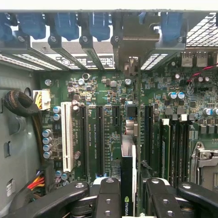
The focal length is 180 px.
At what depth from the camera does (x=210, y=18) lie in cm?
11.3

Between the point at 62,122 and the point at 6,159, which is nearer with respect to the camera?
the point at 6,159

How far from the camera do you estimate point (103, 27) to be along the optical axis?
10.4cm

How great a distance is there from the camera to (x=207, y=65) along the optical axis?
8.01 inches

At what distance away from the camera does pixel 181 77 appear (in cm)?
21.9

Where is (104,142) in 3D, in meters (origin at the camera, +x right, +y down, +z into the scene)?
(-0.005, 0.044, 0.232)

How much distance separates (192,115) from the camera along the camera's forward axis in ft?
0.686

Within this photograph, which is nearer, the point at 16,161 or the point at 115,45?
the point at 115,45

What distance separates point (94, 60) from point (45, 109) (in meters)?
0.093

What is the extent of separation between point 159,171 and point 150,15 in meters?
0.187

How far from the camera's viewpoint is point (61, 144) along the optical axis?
235 millimetres

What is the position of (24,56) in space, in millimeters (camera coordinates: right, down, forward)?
(-66, -41, 143)

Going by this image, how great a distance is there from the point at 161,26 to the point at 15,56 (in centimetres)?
10.9

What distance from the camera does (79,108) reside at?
22.6 centimetres

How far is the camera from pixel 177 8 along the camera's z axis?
0.072 meters

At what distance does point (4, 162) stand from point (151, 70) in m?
0.184

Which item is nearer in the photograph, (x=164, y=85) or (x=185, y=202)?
(x=185, y=202)
